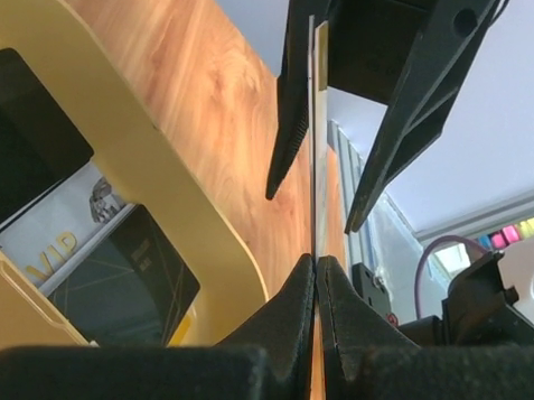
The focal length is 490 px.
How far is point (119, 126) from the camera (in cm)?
21.4
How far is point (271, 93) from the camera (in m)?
0.47
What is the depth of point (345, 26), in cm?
18.9
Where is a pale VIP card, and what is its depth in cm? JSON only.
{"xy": [47, 232], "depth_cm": 18.4}
